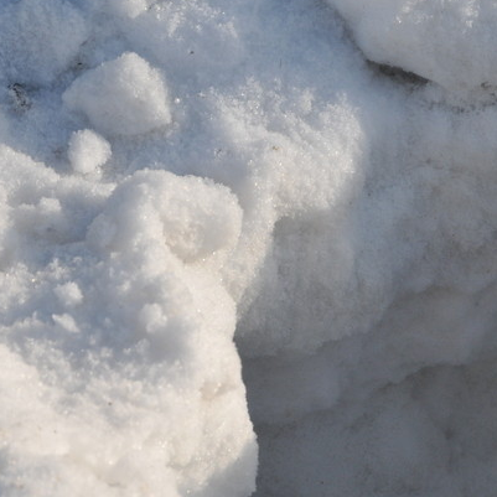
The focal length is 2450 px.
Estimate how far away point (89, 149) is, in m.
1.133
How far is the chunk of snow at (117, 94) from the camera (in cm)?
114.0
